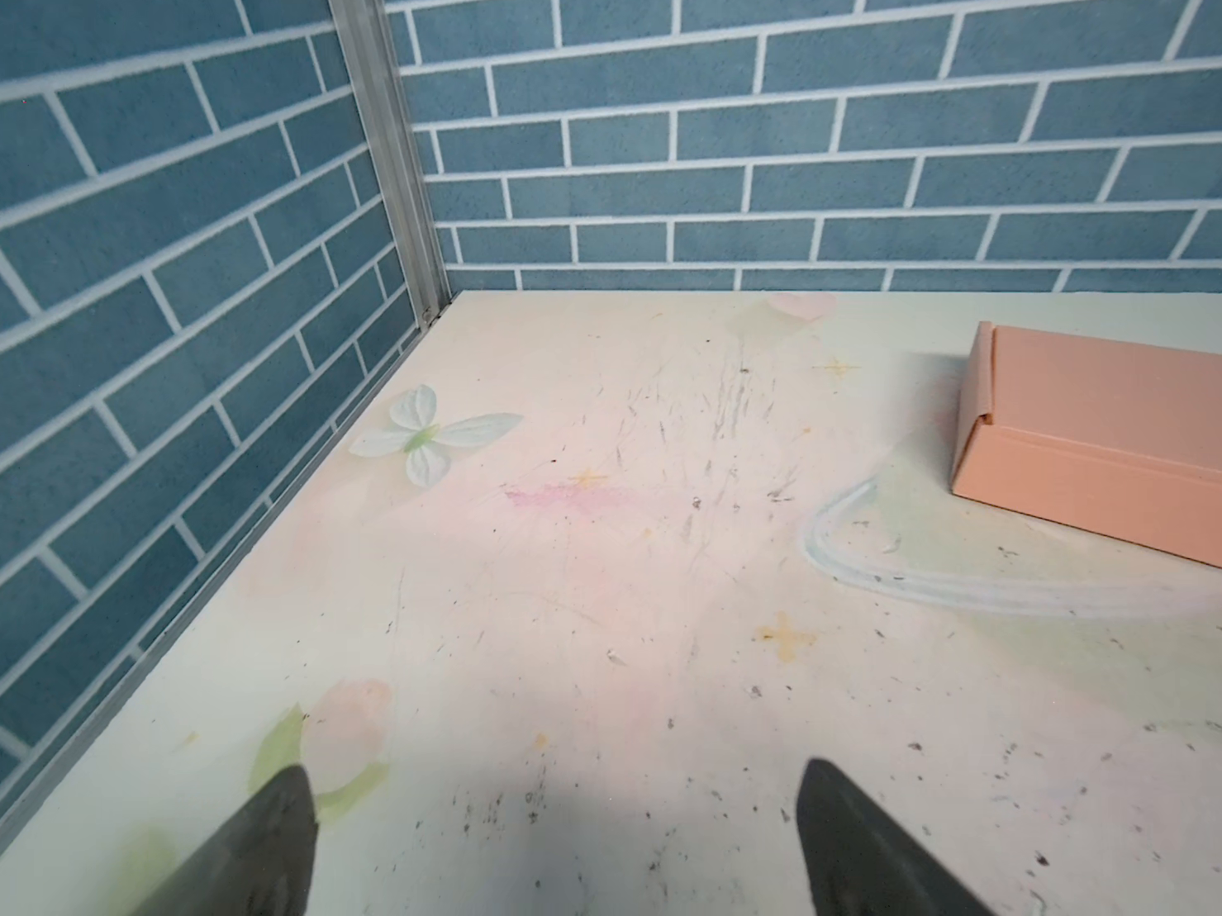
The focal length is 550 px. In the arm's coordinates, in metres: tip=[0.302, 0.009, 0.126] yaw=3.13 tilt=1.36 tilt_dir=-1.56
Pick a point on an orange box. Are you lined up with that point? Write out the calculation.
Orange box: pixel (1153, 456)
Spot straight below the gripper: below the image
Error right in the image ≈ 0.258 m
Error up in the image ≈ 0.148 m
Image right, in the arm's axes = (cos(yaw), sin(yaw)) = (cos(3.13), sin(3.13)) = (-1.000, 0.012)
Image up, in the arm's axes = (-sin(yaw), cos(yaw)) = (-0.012, -1.000)
Move = error right × image right + error up × image up = 0.258 × (-1.000, 0.012) + 0.148 × (-0.012, -1.000) = (-0.260, -0.145) m
Target = tip + move = (0.302, 0.009) + (-0.260, -0.145) = (0.042, -0.136) m
Length of the move = √((-0.260)² + (-0.145)²) = 0.298 m
Lined up (within 0.02 m)? 0.298 ≥ 0.02, so no
